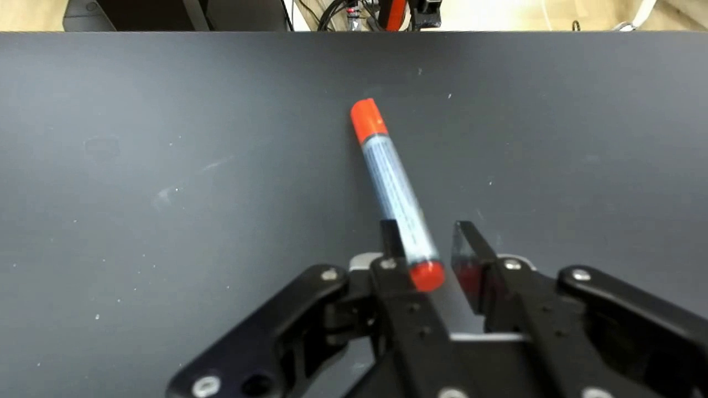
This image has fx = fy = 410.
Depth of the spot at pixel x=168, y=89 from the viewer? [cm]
26.0 cm.
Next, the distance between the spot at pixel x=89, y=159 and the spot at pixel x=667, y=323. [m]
0.279 m.
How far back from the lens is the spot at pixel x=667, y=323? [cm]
9.9 cm.
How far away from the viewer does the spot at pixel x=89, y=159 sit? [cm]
24.1 cm.
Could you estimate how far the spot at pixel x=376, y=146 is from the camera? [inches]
8.9 in.
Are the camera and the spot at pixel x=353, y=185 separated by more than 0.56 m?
No.
